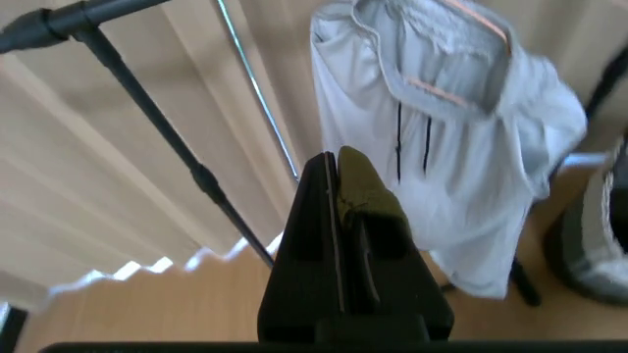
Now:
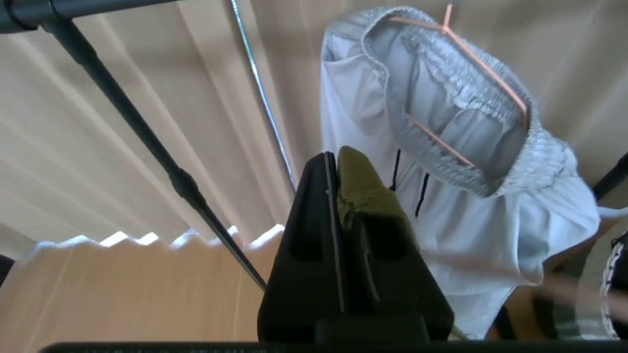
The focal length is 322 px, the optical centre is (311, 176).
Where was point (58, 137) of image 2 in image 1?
[65, 170]
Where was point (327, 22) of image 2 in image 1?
[311, 11]
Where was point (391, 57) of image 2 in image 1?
[377, 26]
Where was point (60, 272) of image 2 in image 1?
[77, 314]
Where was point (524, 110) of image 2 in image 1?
[504, 38]
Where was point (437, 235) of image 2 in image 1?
[446, 185]
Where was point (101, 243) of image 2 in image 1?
[115, 277]
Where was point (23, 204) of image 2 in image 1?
[33, 249]
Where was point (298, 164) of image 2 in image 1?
[300, 158]
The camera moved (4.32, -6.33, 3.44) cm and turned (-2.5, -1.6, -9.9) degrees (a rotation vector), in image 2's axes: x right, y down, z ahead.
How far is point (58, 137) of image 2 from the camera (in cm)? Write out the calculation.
In image 1: (65, 170)
Lens distortion: small
Corrected for the turn = (65, 170) rotated by (2.5, 1.6, 9.9) degrees = (84, 115)
Disparity in x = 84 − 58 = 26 px
Pixels from centre = 84 − 311 = -227 px
Depth = (focal length × move right − pixels from centre × move ahead) ÷ disparity = (322 × 4.32 − (-227) × 3.44) ÷ 26 = (1391.04 − (-780.88)) ÷ 26 = 2171.92 ÷ 26 = 83.5 cm
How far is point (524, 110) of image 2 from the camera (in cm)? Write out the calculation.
In image 1: (504, 38)
Lens distortion: small
Corrected for the turn = (504, 38) rotated by (2.5, 1.6, 9.9) degrees = (543, 56)
Disparity in y = 56 − 110 = -54 px
Pixels from centre = 56 − 176 = -120 px
Depth = (focal length × move down − pixels from centre × move ahead) ÷ disparity = (322 × (-6.33) − (-120) × 3.44) ÷ (-54) = (-2038.26 − (-412.8)) ÷ (-54) = -1625.46 ÷ (-54) = 30.1 cm
